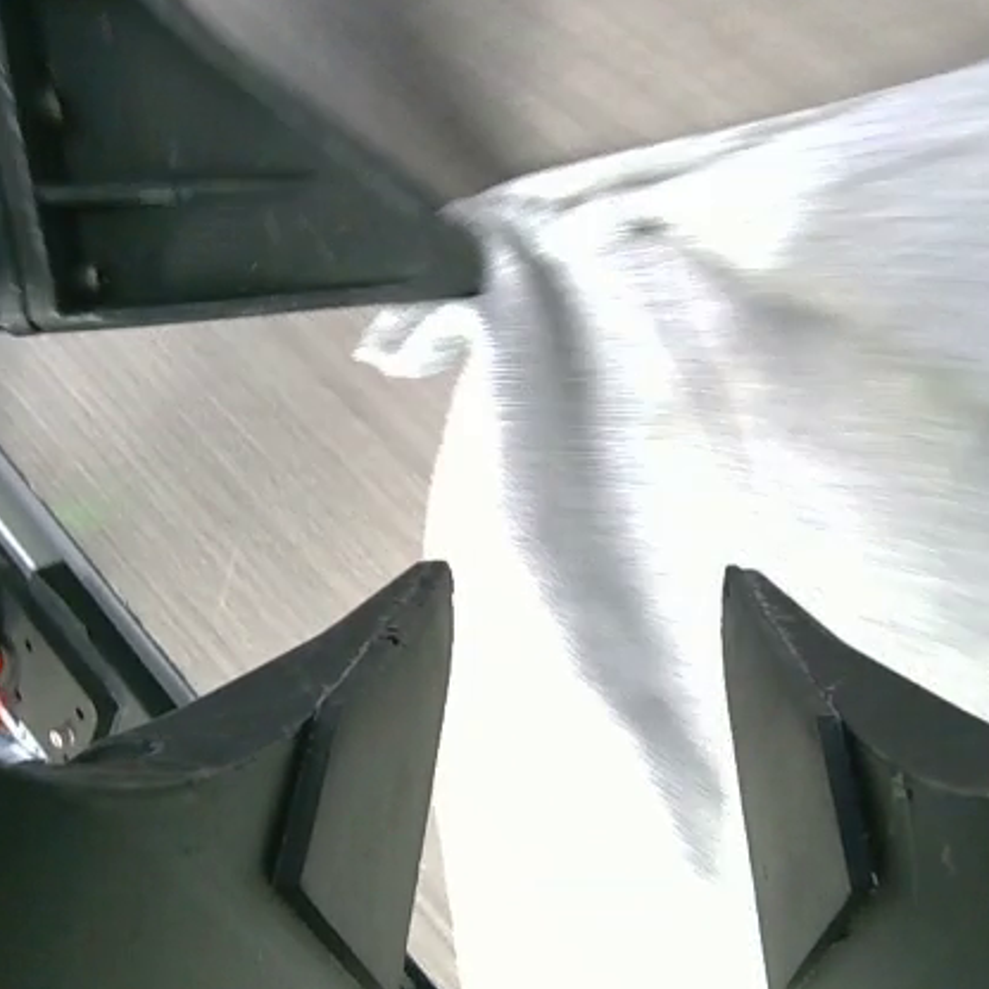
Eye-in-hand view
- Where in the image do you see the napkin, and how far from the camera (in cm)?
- x=859, y=307, 17.2 cm
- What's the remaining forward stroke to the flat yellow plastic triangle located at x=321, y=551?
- I'd need a view that shows the flat yellow plastic triangle, and this one doesn't.
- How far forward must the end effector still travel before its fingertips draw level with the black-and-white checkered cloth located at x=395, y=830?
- This image doesn't seem to have a black-and-white checkered cloth in it.
